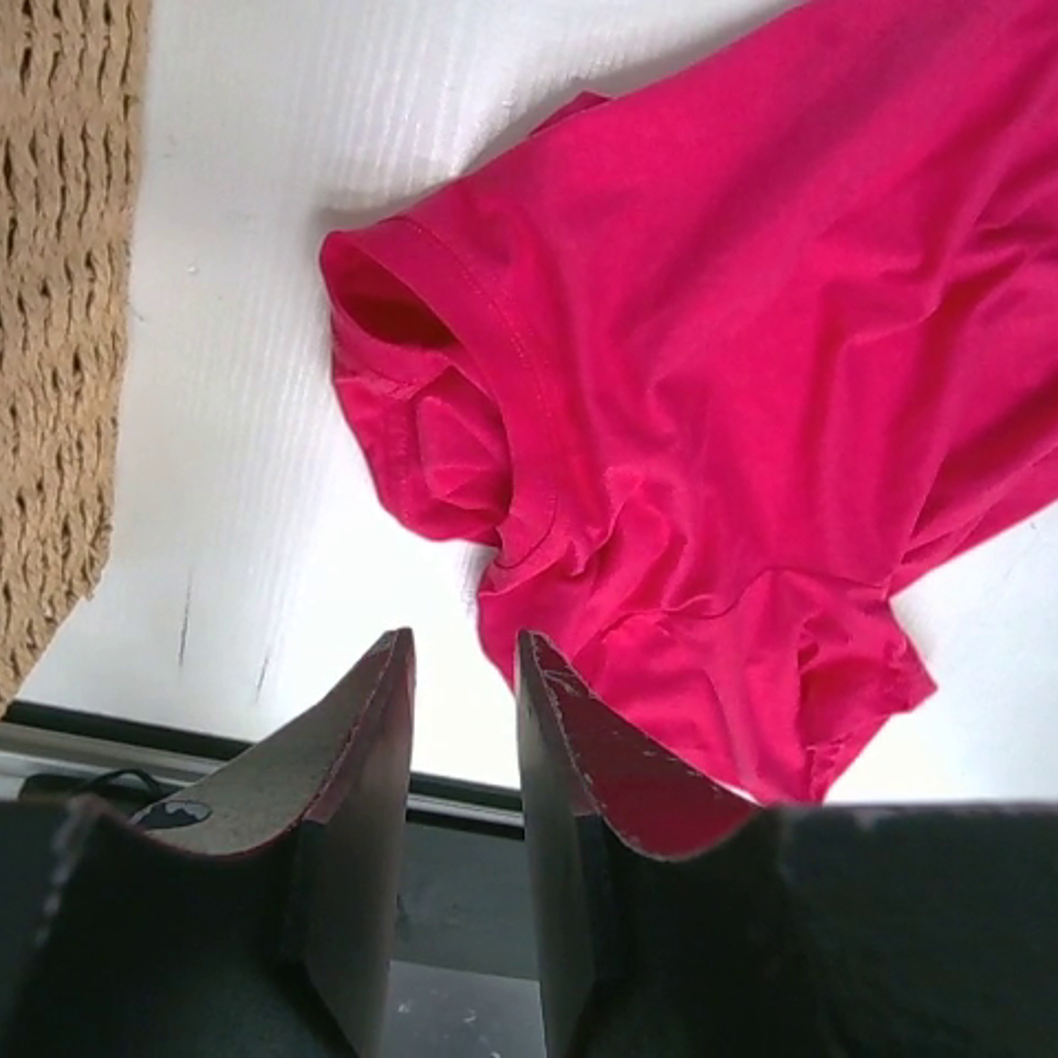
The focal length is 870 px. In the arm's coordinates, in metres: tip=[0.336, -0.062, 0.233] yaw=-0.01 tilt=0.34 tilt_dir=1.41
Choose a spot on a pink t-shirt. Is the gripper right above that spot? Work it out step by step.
Pink t-shirt: at (803, 309)
Spot straight below the gripper: (440, 317)
Offset right in the picture ≈ 0.140 m
Offset up in the picture ≈ -0.005 m
Picture right, in the arm's axes = (cos(yaw), sin(yaw)) = (cos(-0.01), sin(-0.01)) = (1.000, -0.010)
Picture up, in the arm's axes = (-sin(yaw), cos(yaw)) = (0.010, 1.000)
Move = offset right · picture right + offset up · picture up = 0.140 · (1.000, -0.010) + (-0.005) · (0.010, 1.000) = (0.140, -0.006) m
Target = tip + move = (0.336, -0.062) + (0.140, -0.006) = (0.476, -0.068) m
Length of the move = √(0.140² + (-0.006)²) = 0.140 m
Lined up (within 0.02 m)? 0.140 ≥ 0.02, so no
